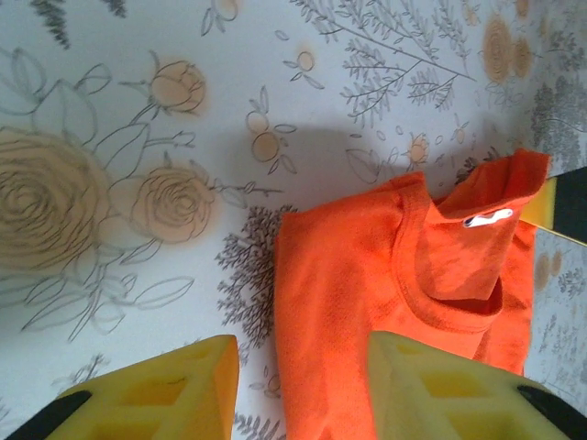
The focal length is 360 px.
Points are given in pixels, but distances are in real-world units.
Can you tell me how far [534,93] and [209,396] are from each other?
347 millimetres

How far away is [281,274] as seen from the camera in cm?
13.7

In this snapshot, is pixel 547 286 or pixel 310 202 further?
pixel 547 286

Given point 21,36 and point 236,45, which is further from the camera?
point 236,45

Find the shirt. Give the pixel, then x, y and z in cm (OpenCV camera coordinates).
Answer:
(367, 284), at (3.1, 2.8, 15.9)

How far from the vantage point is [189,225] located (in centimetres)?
12.7

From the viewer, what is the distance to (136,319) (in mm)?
119

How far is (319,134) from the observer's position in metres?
0.160

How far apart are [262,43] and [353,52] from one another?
0.051 meters

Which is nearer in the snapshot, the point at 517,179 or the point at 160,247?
the point at 160,247

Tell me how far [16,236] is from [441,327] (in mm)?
185

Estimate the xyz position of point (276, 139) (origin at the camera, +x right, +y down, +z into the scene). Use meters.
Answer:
(-0.008, -0.033, 0.146)

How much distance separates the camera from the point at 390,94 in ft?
0.611

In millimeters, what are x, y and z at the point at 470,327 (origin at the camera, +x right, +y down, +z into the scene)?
(96, 59, 195)

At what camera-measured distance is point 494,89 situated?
257 mm

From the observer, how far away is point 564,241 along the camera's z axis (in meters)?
0.383

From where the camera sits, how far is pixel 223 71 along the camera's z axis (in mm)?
129

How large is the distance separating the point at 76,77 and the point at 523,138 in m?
0.317
